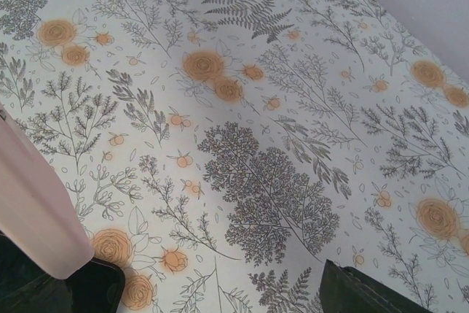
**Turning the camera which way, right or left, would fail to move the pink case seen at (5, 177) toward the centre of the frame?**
Right.

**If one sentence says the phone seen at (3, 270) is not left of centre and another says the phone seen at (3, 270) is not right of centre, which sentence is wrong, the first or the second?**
The first.

